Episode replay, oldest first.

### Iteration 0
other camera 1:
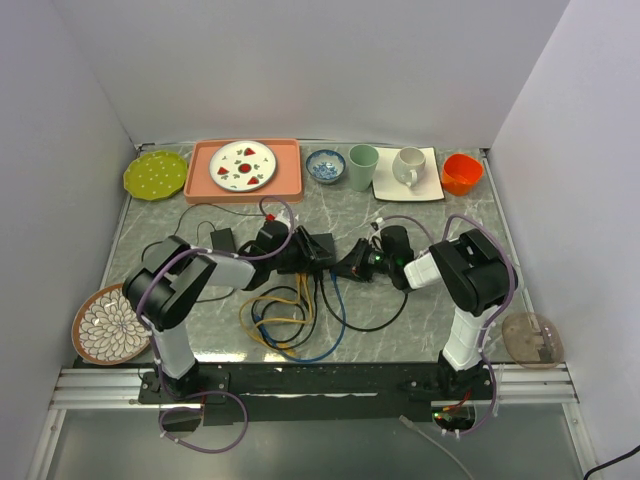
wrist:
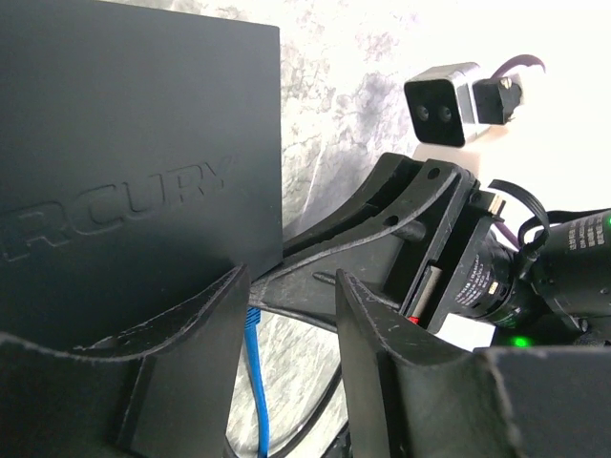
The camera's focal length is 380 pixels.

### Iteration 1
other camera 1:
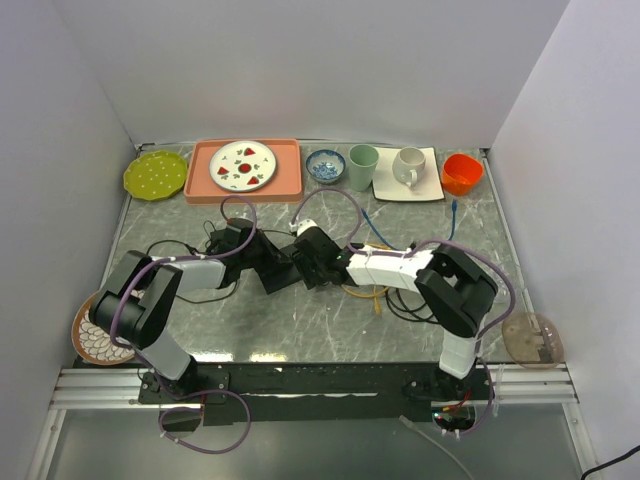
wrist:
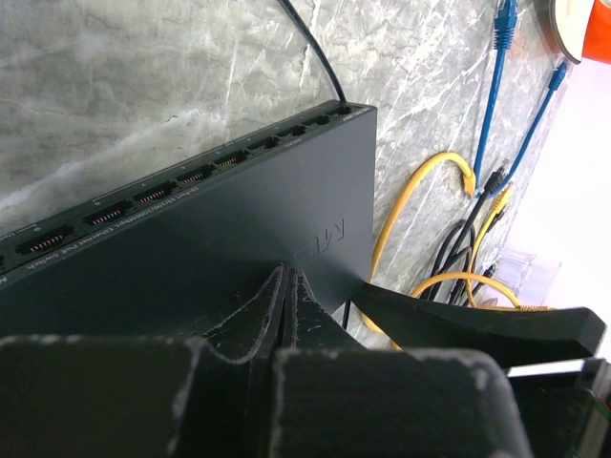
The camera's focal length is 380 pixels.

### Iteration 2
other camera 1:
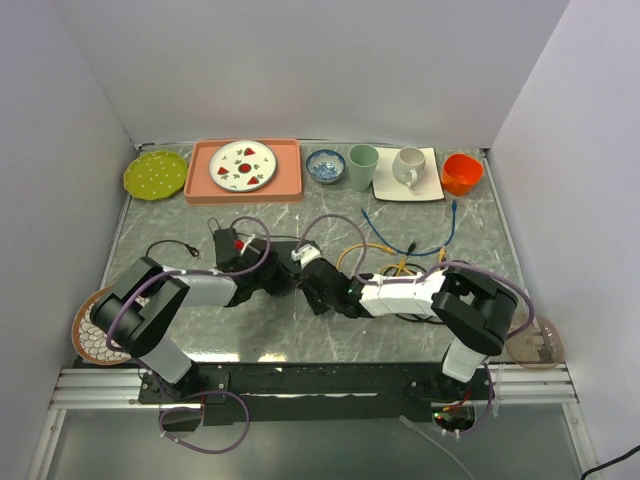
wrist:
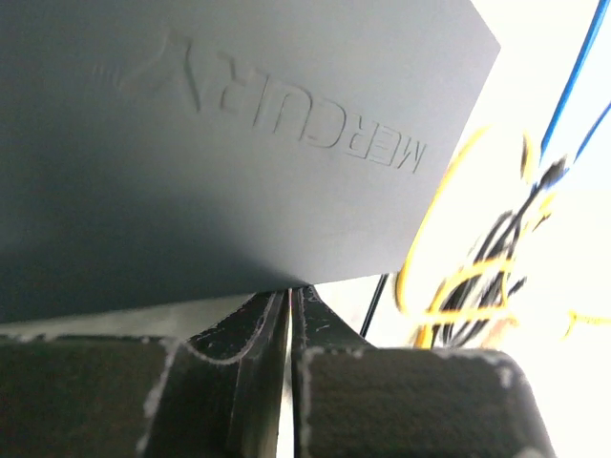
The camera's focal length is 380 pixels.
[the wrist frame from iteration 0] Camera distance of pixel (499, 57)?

about 55.4cm

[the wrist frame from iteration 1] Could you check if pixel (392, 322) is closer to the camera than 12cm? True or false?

false

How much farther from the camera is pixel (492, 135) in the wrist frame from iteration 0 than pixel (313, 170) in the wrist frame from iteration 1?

5.9cm

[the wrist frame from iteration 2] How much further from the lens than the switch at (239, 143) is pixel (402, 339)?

about 21.0cm

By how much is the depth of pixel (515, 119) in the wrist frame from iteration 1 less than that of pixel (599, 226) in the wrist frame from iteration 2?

14.7cm

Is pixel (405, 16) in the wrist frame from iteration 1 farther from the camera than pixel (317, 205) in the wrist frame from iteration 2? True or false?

true

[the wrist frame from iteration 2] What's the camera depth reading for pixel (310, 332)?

about 8.3cm

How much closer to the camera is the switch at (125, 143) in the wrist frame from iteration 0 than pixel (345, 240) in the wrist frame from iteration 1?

8.1cm

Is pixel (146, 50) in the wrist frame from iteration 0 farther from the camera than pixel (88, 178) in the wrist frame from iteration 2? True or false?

true

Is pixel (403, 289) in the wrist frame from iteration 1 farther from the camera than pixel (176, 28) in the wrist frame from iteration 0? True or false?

true

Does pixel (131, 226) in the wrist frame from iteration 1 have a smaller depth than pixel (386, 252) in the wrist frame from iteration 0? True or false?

true

